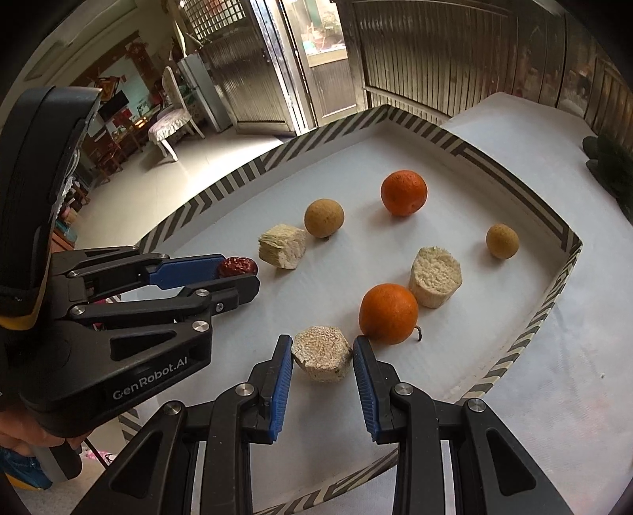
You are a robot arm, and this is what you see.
**So how much further back is the spot at pixel (436, 129) than the spot at pixel (260, 459), then?
A. 6 cm
B. 3 cm
C. 1 cm**
A

**What is the depth value of the spot at pixel (314, 223)?
A. 16 cm
B. 23 cm**
A

**How far from the camera would you say the spot at pixel (522, 248) is?
A. 7 cm
B. 13 cm
C. 27 cm
D. 3 cm**
B

**Can you tell how far the spot at pixel (253, 113) is from the camera?
A. 114 cm
B. 170 cm**
B

**How far is the spot at pixel (451, 381) from me, looking through this camera?
A. 7 cm
B. 31 cm
C. 11 cm
D. 19 cm**
C

**i need the depth for the spot at pixel (233, 134)
A. 322 cm
B. 515 cm
C. 126 cm
D. 201 cm**
D

